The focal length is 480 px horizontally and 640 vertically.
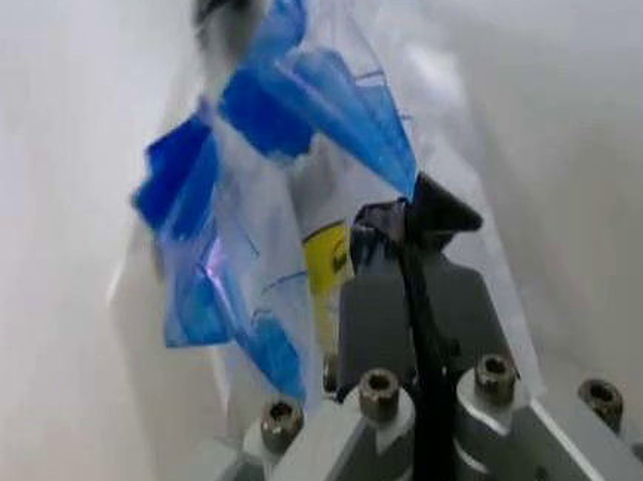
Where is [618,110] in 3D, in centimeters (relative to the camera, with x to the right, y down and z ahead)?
(22.3, -7.3, 34.7)

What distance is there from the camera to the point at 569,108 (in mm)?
358

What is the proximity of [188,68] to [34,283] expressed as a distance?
272 mm

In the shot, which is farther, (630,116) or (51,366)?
(51,366)

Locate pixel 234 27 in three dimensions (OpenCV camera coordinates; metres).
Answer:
(-0.069, -0.129, 0.397)

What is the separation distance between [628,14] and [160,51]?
1.306 ft

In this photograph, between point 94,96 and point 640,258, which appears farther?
point 94,96

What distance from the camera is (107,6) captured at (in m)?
0.482

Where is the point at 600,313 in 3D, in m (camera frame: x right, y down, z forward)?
(0.221, 0.043, 0.365)

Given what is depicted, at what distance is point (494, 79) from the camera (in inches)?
14.66

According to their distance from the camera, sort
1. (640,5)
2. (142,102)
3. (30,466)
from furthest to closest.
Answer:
(30,466) > (142,102) > (640,5)

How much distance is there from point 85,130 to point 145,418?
0.237 meters

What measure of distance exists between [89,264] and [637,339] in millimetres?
527

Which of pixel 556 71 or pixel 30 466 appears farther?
pixel 30 466

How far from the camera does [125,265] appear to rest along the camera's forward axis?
51.7 centimetres

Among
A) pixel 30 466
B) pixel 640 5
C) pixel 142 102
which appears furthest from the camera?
pixel 30 466

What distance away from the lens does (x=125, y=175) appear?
0.501 meters

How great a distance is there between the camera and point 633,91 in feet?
1.122

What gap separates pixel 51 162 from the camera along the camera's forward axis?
1.738ft

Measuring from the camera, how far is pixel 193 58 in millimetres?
459

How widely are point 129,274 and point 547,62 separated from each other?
1.393 ft

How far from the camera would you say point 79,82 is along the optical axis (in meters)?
0.505

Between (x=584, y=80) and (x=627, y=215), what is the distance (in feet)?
0.276
